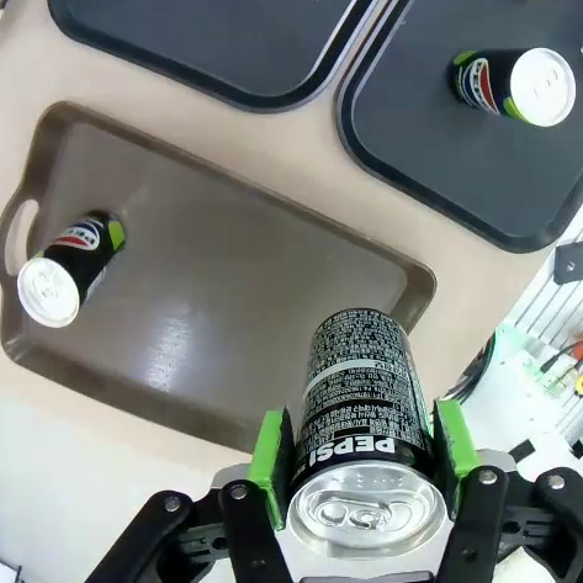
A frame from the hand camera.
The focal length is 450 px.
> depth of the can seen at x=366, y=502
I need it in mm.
116 millimeters
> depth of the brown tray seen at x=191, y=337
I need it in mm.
427 millimeters
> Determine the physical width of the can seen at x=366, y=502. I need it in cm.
4.1 centimeters
